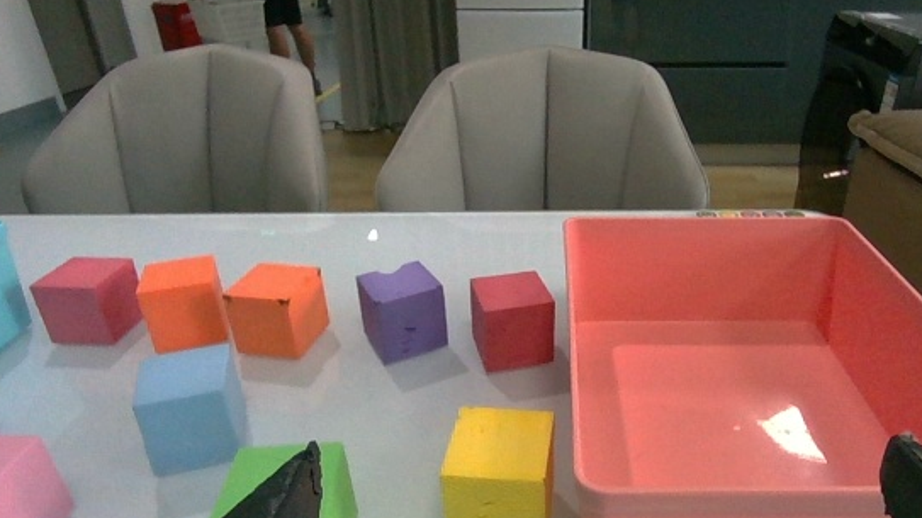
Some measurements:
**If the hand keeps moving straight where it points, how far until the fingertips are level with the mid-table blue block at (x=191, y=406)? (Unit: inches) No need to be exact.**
11 in

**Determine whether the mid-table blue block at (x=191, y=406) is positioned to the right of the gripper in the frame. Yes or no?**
No

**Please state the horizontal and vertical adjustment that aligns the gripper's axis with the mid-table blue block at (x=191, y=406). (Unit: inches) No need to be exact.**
Left 9 in / down 8 in

